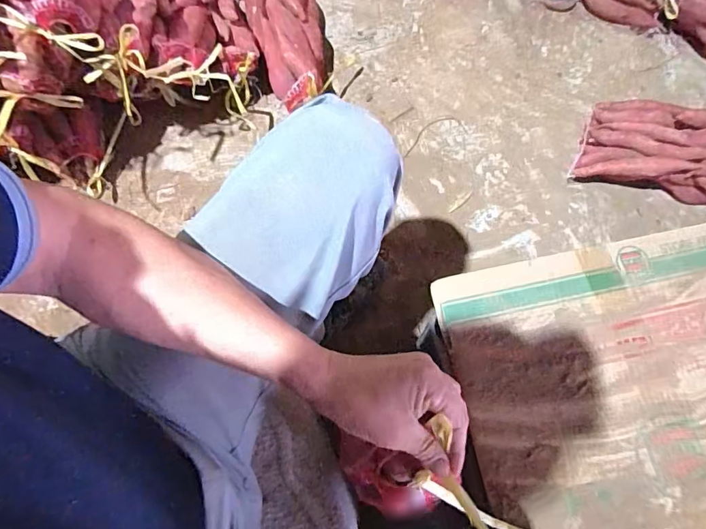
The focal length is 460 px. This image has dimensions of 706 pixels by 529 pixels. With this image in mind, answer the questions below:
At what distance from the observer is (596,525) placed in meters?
0.431

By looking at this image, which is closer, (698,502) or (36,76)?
(698,502)

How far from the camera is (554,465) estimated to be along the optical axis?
0.447 metres

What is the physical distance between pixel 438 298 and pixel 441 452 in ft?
0.620

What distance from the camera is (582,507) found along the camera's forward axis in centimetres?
43.6

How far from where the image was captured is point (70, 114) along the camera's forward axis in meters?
0.890

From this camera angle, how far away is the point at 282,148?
394 millimetres

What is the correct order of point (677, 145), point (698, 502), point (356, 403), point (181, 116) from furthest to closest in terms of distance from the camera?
point (181, 116) > point (677, 145) > point (698, 502) > point (356, 403)

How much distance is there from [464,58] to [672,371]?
0.791 metres

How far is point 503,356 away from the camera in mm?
481

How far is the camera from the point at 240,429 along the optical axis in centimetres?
46.8

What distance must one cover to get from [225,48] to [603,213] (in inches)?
31.50

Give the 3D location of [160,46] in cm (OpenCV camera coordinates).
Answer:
(-32.5, -37.1, 78.9)

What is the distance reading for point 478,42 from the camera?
1020 millimetres

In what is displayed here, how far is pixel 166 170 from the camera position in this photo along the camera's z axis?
3.086 ft

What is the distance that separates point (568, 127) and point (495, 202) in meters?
0.250

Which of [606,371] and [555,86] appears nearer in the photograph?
[606,371]

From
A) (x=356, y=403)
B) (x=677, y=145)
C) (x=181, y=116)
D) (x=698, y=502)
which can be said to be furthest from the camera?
(x=181, y=116)

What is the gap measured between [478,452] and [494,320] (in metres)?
0.137

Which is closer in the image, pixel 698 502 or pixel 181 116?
pixel 698 502

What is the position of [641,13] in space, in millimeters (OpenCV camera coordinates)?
(649, -564, 998)

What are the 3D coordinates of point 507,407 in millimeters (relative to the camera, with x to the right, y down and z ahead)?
(161, 149, 465)

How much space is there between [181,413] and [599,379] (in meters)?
0.424
